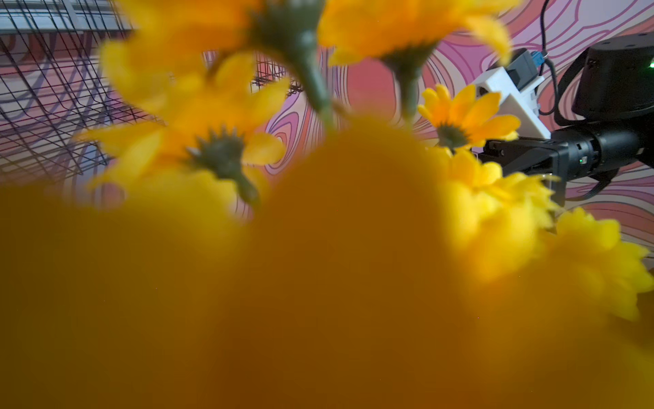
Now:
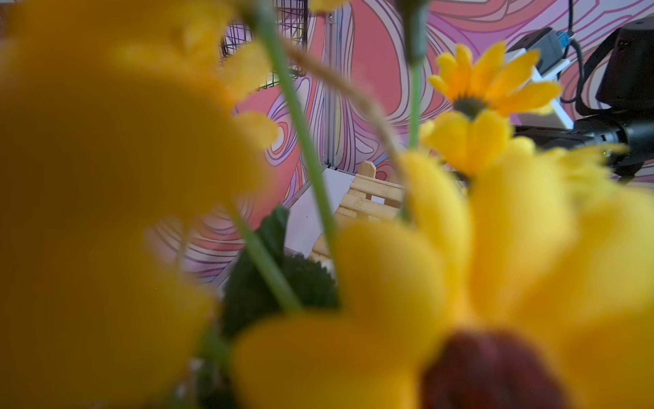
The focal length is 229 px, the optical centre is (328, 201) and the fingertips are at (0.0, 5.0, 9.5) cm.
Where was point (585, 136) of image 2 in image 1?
[560, 146]
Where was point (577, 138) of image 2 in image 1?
[553, 147]
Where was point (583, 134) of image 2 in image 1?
[558, 144]
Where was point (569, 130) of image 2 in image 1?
[546, 140]
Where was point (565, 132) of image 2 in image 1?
[542, 142]
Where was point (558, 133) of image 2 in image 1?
[537, 143]
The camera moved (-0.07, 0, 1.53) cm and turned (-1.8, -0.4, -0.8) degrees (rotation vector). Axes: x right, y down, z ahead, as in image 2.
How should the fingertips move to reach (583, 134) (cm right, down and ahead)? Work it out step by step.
In image 1: (558, 144)
Lens distortion: small
Without the rotation = (558, 144) rotated by (1.8, 0.4, 0.8) degrees = (564, 139)
Parallax in x = 564 - 583 = -19 px
Pixels from centre = 564 - 328 = 236 px
Depth = (focal length * move right - pixels from centre * move ahead) / parallax = (229 * (-0.07) - 236 * 1.53) / (-19) = (-16.03 - 361.08) / (-19) = -377.11 / (-19) = 19.8 cm
Right of the camera ≈ 22.1 cm
Down from the camera ≈ -5.5 cm
Offset = (right, down, depth) - fingertips = (22.1, -5.5, 19.8) - (0.0, 5.0, 9.5) = (22.1, -10.5, 10.3) cm
Between the fingers? no
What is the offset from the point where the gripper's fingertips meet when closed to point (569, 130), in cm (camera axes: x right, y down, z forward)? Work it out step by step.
In image 1: (546, 140)
Lens distortion: small
Without the rotation = (546, 140) rotated by (1.8, 0.4, 0.8) degrees = (552, 135)
Parallax in x = 552 - 569 = -17 px
Pixels from centre = 552 - 328 = 224 px
Depth = (focal length * move right - pixels from centre * move ahead) / parallax = (229 * (-0.07) - 224 * 1.53) / (-17) = (-16.03 - 342.72) / (-17) = -358.75 / (-17) = 21.1 cm
Right of the camera ≈ 22.3 cm
Down from the camera ≈ -6.1 cm
Offset = (right, down, depth) - fingertips = (22.3, -6.1, 21.1) - (0.0, 5.0, 9.5) = (22.3, -11.1, 11.6) cm
Between the fingers? no
